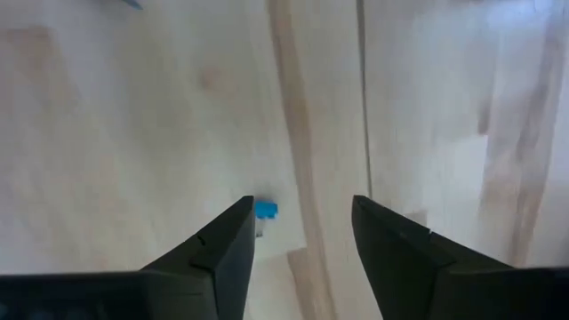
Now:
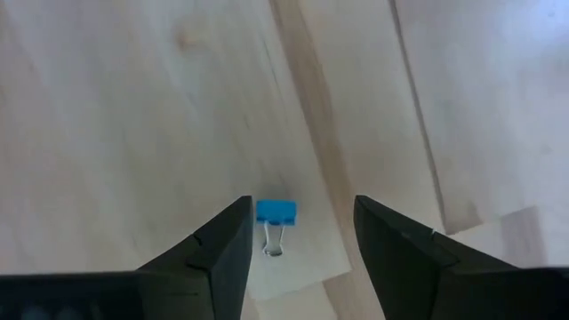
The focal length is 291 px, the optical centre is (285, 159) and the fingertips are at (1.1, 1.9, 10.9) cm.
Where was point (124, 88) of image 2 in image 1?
[155, 116]
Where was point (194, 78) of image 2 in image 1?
[211, 111]
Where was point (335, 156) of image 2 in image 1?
[307, 171]
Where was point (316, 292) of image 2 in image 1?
[281, 259]
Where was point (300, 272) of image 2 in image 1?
[272, 246]
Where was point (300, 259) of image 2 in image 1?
[273, 237]
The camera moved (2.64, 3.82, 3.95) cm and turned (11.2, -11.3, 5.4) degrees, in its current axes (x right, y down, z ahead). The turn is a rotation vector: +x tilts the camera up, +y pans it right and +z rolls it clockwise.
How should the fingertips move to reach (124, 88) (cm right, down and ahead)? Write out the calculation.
In image 1: (155, 116)
Lens distortion: small
Without the rotation = (155, 116) rotated by (-11.2, 11.3, -5.4) degrees = (219, 183)
Shift in x = 219 - 124 = 95 px
Pixels from centre = 219 - 285 = -66 px
Depth = (focal length · move right - pixels from centre · move ahead) / shift = (291 · 2.64 - (-66) · 3.95) / 95 = (768.24 - (-260.7)) / 95 = 1028.94 / 95 = 10.8 cm
Right of the camera = (x - centre x) · depth / focal length = (124 - 285) · 10.8 / 291 = -6.0 cm
Down from the camera = (y - centre y) · depth / focal length = (88 - 159) · 10.8 / 291 = -2.6 cm
From the fingertips = (right, down, depth) - fingertips = (-6.0, -2.6, 10.8) - (1.1, 1.9, 10.9) = (-7.1, -4.5, -0.1) cm
Would closing now pinch that exact spot? no
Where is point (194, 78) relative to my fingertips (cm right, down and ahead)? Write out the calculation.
In image 1: (211, 111)
Lens distortion: small
Without the rotation = (211, 111) rotated by (-11.2, 11.3, -5.4) degrees = (269, 173)
Shift in y = 173 - 78 = 95 px
Pixels from centre = 173 - 159 = 14 px
Depth = (focal length · move down - pixels from centre · move ahead) / shift = (291 · 3.82 - 14 · 3.95) / 95 = (1111.62 - 55.3) / 95 = 1056.32 / 95 = 11.1 cm
Right of the camera = (x - centre x) · depth / focal length = (194 - 285) · 11.1 / 291 = -3.5 cm
Down from the camera = (y - centre y) · depth / focal length = (78 - 159) · 11.1 / 291 = -3.1 cm
From the fingertips = (right, down, depth) - fingertips = (-3.5, -3.1, 11.1) - (1.1, 1.9, 10.9) = (-4.6, -5.0, 0.2) cm
Would closing now pinch that exact spot? no
